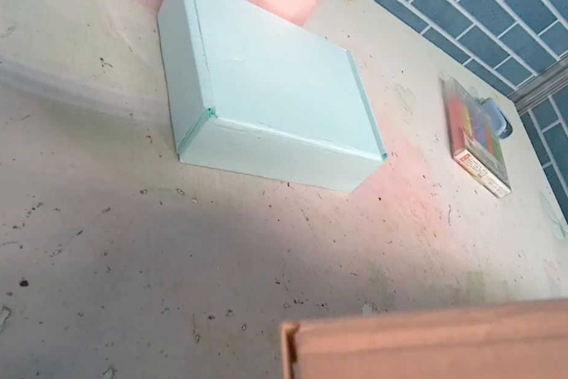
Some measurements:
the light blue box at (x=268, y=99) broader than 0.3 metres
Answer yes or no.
no
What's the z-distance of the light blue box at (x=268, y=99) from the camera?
around 25.5 centimetres
